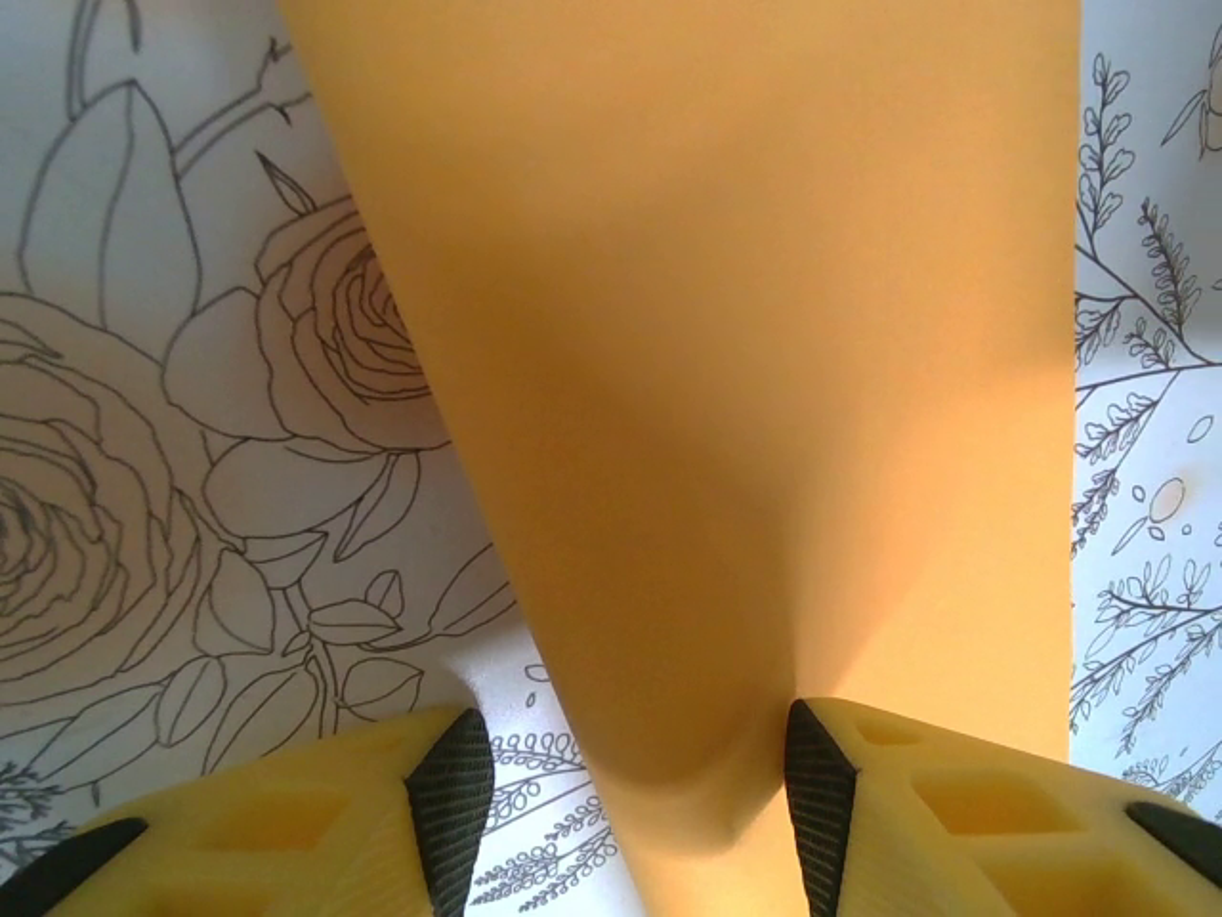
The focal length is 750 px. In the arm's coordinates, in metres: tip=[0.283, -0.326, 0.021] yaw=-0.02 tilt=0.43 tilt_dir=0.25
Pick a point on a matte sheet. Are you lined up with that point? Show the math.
Matte sheet: pixel (726, 383)
Going straight down, the gripper lands at: (631, 732)
Error right in the image ≈ 0.012 m
Error up in the image ≈ 0.043 m
Image right, in the arm's axes = (cos(yaw), sin(yaw)) = (cos(-0.02), sin(-0.02)) = (1.000, -0.020)
Image up, in the arm's axes = (-sin(yaw), cos(yaw)) = (0.020, 1.000)
Move = error right × image right + error up × image up = 0.012 × (1.000, -0.020) + 0.043 × (0.020, 1.000) = (0.013, 0.043) m
New position = tip + move = (0.283, -0.326) + (0.013, 0.043) = (0.296, -0.283) m
Distance to move = √(0.013² + 0.043²) = 0.045 m
Lined up (within 0.02 m)? 0.045 ≥ 0.02, so no
